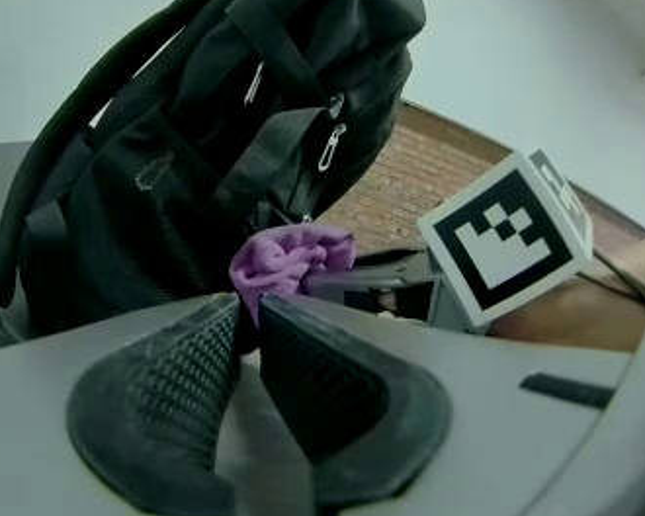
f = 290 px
<question>How far does the camera sit from pixel column 456, row 104 in centimetres?</question>
<answer>175.8 centimetres</answer>
<question>What's the straight distance from pixel column 40, row 34 over to pixel column 96, row 14 in centimetres?</question>
<answer>22.1 centimetres</answer>
<question>which one closer to camera, pixel column 49, row 139 or pixel column 40, row 34?</question>
<answer>pixel column 49, row 139</answer>
<question>So how far away from us is pixel column 96, row 14 in this picture in centimetres?</question>
<answer>44.8 centimetres</answer>
<question>What's the z-distance of pixel column 442, row 276 from the camera in centimetres?</question>
<answer>16.0 centimetres</answer>
<question>Is pixel column 6, row 139 more than 20 centimetres from where the picture was taken? Return a boolean.</question>
<answer>true</answer>
<question>Pixel column 42, row 137 — depth in centimetres?</question>
<answer>15.1 centimetres</answer>
